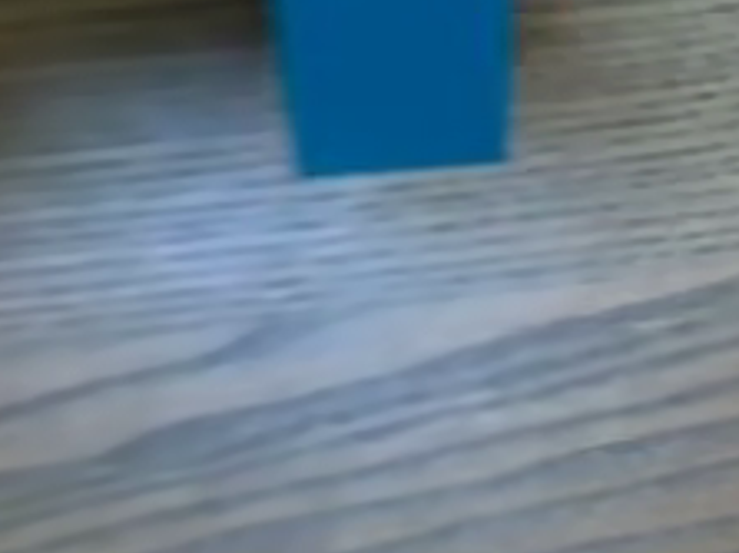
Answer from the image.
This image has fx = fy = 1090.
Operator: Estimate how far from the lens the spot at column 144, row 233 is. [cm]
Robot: 16 centimetres
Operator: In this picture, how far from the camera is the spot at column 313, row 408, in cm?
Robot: 18 centimetres
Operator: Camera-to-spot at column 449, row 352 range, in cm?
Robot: 17 centimetres
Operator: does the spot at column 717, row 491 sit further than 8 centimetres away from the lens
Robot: yes
